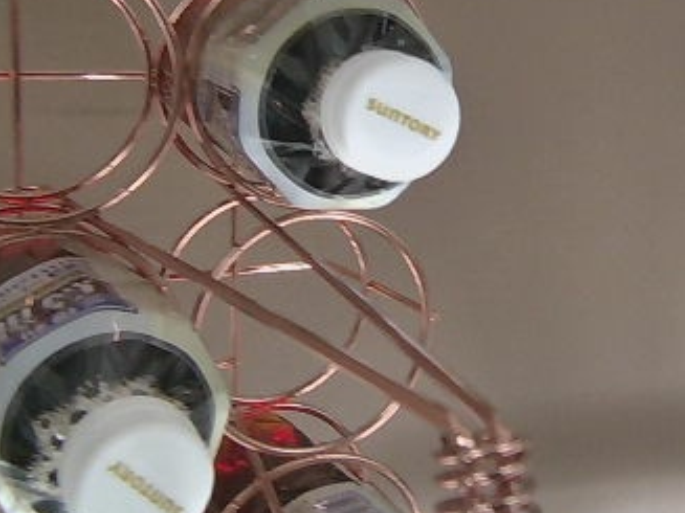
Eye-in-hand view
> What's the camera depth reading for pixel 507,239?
59 centimeters
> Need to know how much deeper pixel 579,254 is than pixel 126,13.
13 centimeters
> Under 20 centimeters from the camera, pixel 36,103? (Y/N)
N
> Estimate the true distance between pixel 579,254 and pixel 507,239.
5 centimeters
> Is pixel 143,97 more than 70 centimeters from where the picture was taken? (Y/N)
N
